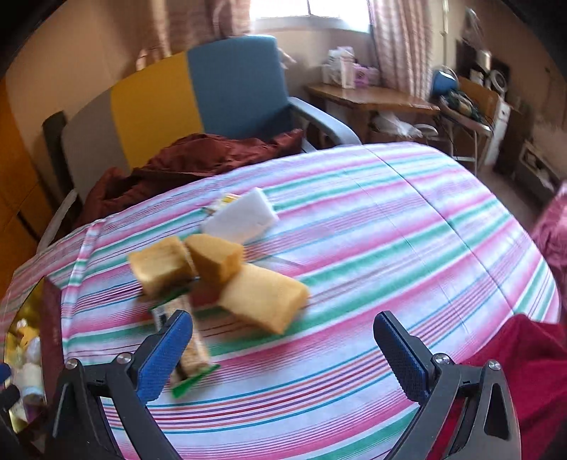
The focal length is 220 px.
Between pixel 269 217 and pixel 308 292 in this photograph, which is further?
pixel 269 217

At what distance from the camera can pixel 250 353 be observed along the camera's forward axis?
7.74 inches

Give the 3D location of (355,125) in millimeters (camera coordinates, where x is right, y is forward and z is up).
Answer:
(306, 770, 512)

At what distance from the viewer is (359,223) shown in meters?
0.292

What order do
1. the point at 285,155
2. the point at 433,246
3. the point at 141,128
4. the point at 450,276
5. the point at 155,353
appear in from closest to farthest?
the point at 155,353
the point at 450,276
the point at 433,246
the point at 285,155
the point at 141,128

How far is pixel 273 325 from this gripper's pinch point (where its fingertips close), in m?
0.061

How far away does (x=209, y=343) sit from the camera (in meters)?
0.206

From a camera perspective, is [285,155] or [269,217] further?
[285,155]

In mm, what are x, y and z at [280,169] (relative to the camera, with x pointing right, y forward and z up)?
(-3, 401, 151)

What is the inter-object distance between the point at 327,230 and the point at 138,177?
0.514 meters

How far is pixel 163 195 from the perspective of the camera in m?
0.400

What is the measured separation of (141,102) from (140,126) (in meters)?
0.112

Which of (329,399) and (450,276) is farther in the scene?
(450,276)

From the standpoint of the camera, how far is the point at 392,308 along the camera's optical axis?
0.208 metres

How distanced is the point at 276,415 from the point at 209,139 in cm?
56.2

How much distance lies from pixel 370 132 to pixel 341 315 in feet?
2.909

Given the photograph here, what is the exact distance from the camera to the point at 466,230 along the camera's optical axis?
260 mm

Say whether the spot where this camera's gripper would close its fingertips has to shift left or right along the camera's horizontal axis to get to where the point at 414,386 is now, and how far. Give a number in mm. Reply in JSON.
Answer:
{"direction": "right", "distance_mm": 51}

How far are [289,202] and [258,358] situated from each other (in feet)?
0.758

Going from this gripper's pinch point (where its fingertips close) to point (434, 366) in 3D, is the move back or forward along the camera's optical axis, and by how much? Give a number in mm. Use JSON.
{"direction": "back", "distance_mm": 70}

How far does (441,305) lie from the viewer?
197 millimetres

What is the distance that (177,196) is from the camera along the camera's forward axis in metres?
0.388

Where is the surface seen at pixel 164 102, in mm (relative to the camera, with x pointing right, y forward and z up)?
(-475, 643, 593)

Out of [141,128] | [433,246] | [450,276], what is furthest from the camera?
[141,128]

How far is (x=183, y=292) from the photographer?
247 mm

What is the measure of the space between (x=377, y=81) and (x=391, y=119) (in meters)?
0.488

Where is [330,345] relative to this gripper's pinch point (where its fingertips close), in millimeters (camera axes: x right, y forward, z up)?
(46, 64, -58)
